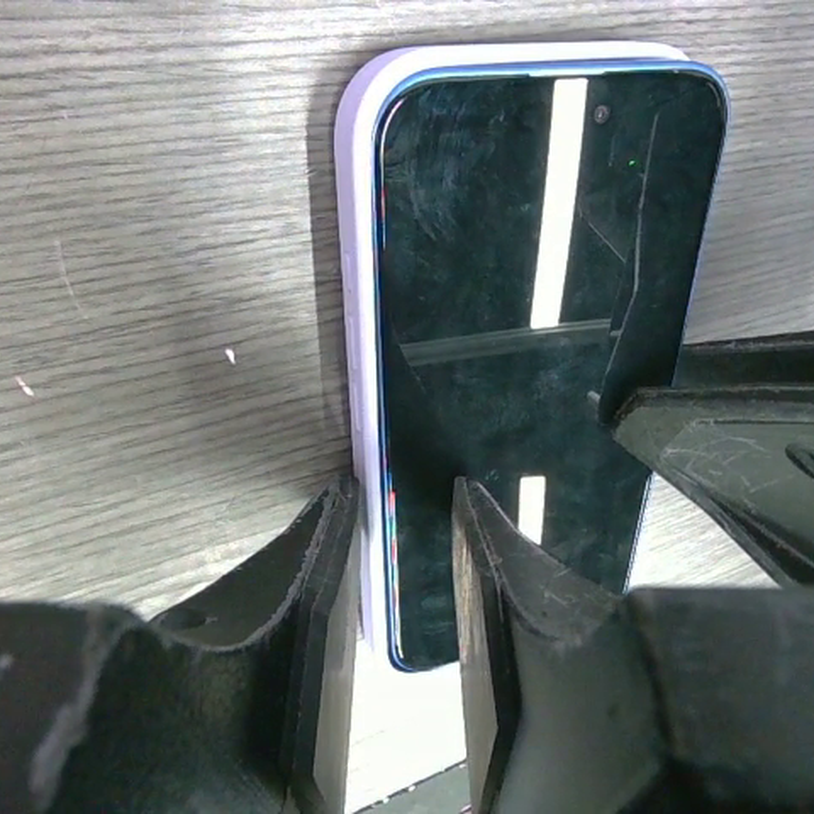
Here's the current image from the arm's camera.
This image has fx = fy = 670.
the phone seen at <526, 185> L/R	right
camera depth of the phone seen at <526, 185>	11.9 centimetres
